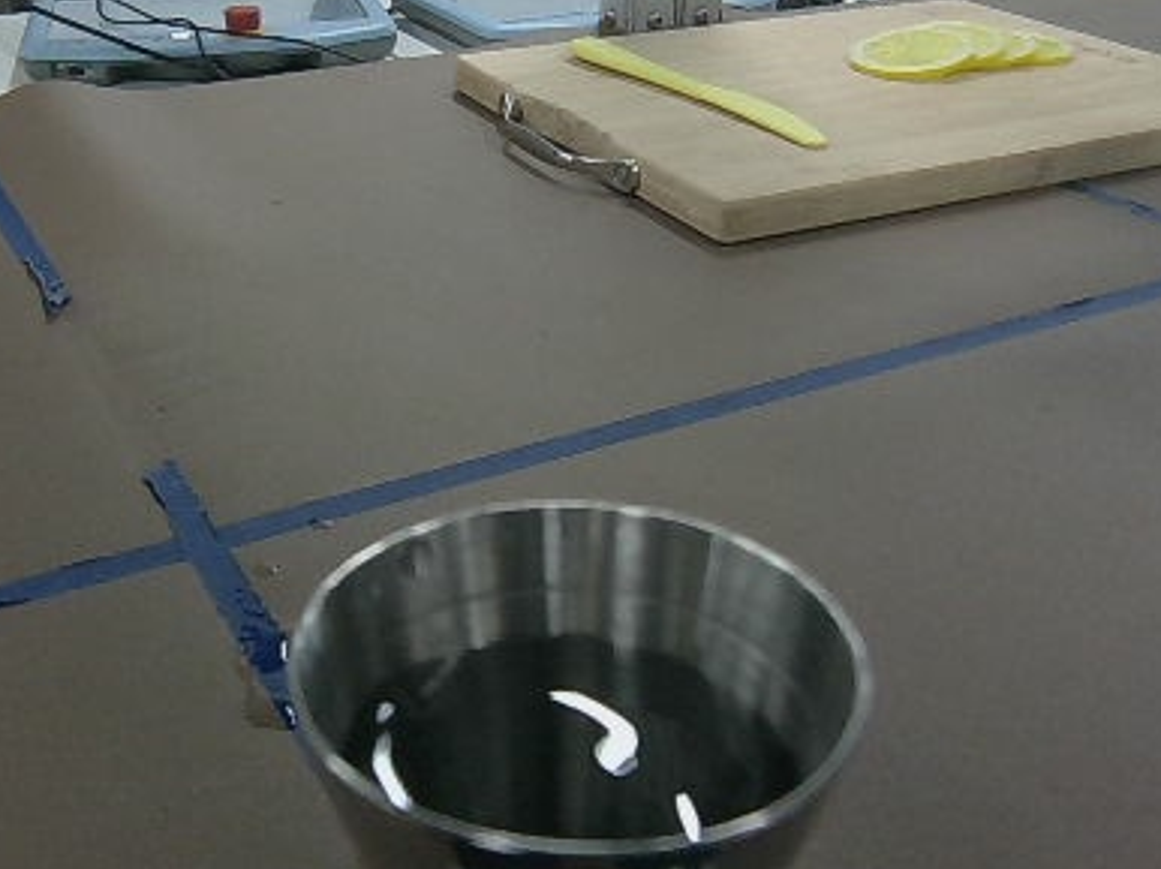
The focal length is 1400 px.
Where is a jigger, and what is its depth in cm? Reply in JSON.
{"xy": [582, 711], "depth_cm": 19.8}
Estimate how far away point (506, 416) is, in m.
0.41
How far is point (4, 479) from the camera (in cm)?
37.5
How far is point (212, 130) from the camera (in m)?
0.65
